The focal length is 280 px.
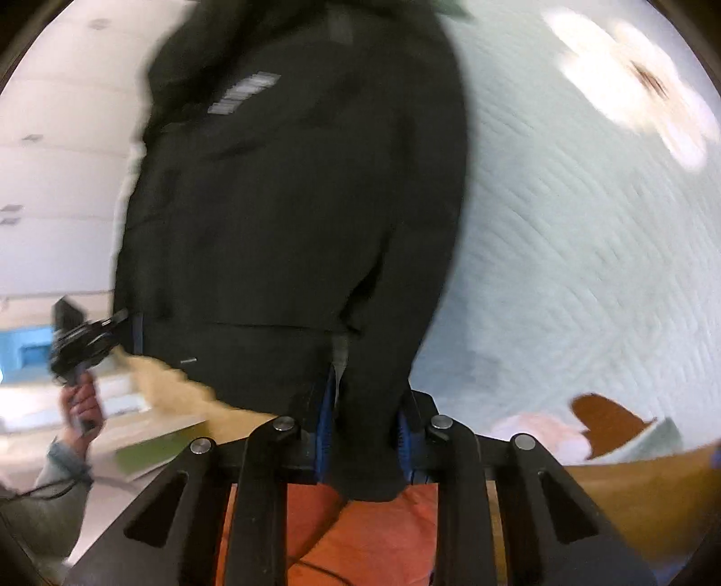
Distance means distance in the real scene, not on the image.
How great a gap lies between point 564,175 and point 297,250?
0.15m

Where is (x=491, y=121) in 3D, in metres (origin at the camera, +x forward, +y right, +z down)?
(0.111, 0.069, -0.092)

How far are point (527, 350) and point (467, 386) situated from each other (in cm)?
3.7

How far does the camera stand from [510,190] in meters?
0.11

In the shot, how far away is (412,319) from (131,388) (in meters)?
2.36

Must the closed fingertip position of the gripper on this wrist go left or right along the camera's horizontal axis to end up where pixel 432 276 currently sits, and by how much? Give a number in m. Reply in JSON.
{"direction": "right", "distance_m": 0.031}

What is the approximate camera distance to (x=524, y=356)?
118 mm

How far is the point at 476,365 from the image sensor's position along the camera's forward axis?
0.428 feet

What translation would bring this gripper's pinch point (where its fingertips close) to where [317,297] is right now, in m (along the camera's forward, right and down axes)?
(0.028, -0.024, -0.038)

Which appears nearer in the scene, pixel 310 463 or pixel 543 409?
pixel 310 463

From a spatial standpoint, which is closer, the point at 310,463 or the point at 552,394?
the point at 310,463

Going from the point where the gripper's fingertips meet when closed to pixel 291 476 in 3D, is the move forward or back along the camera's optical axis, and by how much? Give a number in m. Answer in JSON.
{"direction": "back", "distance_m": 0.065}

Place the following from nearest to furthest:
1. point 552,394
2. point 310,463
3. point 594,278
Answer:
point 310,463, point 594,278, point 552,394

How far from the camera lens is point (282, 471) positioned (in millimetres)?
63

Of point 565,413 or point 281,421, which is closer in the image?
point 281,421

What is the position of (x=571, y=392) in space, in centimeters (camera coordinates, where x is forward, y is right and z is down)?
(11.1, 11.6, 5.1)

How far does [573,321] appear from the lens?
0.10 m

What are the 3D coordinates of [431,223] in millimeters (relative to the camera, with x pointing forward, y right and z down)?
(120, 33, -34)

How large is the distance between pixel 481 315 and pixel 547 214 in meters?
0.06

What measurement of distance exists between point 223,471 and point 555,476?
89 mm

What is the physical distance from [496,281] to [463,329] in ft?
0.10

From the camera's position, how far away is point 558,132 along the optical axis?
0.10 m

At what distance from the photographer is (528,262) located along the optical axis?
11.3 centimetres

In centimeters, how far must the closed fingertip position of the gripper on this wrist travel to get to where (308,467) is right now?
6.7

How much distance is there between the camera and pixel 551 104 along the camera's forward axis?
94mm

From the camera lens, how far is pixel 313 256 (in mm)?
160

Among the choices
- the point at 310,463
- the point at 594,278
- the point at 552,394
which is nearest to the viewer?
the point at 310,463
